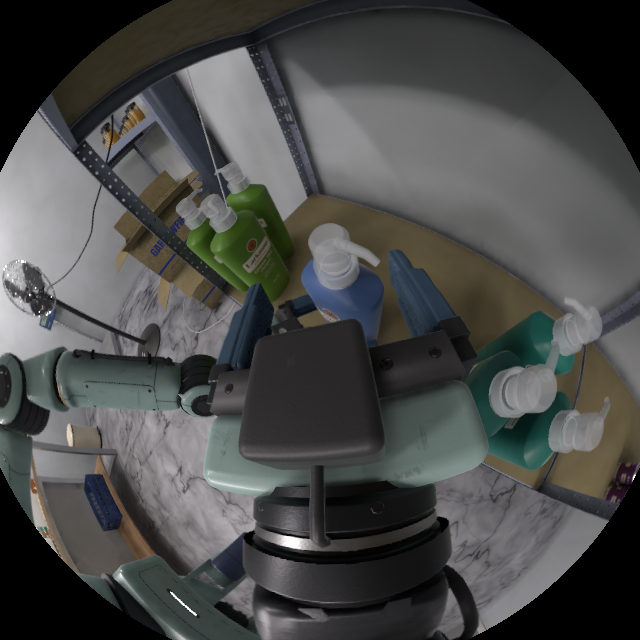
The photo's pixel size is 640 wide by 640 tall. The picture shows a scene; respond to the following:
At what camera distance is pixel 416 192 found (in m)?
0.385

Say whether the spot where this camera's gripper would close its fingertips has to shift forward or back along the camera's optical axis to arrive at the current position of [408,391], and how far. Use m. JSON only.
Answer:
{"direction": "back", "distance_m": 0.095}

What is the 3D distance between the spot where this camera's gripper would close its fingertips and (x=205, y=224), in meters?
0.298

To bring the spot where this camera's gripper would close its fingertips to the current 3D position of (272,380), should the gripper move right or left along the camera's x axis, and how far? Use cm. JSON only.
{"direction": "left", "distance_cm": 1.6}

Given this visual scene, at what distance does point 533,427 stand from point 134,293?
2492 millimetres

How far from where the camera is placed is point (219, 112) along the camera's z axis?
1.300 feet

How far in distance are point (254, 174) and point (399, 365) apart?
883 mm

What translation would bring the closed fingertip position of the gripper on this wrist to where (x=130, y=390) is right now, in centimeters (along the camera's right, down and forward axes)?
(-21.2, 10.6, 0.1)

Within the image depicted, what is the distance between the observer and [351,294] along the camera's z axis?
0.196m

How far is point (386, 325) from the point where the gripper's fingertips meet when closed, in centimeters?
25.7

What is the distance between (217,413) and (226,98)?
77.5cm

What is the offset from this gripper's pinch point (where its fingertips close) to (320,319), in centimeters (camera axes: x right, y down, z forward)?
(-0.4, 2.8, 26.1)

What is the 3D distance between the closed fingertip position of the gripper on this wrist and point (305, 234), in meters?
0.406

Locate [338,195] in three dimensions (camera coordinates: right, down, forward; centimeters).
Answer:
(5.5, -36.9, 55.4)

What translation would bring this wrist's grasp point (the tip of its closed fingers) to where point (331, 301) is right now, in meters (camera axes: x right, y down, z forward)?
(0.006, 0.011, 0.051)

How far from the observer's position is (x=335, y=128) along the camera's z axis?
1.111 feet

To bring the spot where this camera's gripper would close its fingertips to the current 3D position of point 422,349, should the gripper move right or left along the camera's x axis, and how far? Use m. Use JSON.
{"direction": "right", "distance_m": 0.030}

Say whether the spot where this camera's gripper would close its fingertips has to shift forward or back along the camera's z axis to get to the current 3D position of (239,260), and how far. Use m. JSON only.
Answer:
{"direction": "forward", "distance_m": 0.158}

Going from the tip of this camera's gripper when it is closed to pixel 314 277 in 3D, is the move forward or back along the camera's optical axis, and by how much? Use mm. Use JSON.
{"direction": "forward", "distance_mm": 57}

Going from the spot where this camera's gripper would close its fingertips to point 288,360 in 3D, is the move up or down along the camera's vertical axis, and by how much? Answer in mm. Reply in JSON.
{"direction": "down", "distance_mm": 39}
